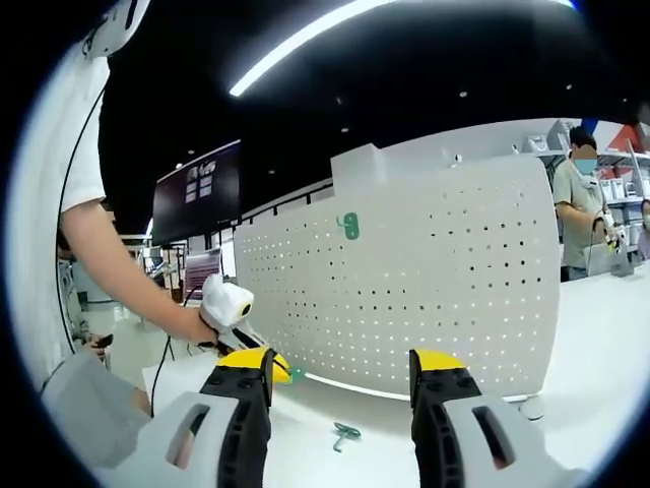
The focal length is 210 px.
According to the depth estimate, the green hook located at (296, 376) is 29.2 centimeters from the camera.
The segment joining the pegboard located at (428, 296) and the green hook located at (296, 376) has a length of 23.6 centimeters.
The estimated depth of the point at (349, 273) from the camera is 36.1 centimeters.
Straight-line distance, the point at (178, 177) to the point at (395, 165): 266.4 centimeters.
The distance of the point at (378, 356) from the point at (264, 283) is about 31.3 centimeters.
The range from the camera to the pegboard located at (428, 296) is 28.7 centimeters.
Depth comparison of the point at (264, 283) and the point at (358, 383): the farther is the point at (264, 283).
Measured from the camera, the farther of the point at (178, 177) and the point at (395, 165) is the point at (395, 165).
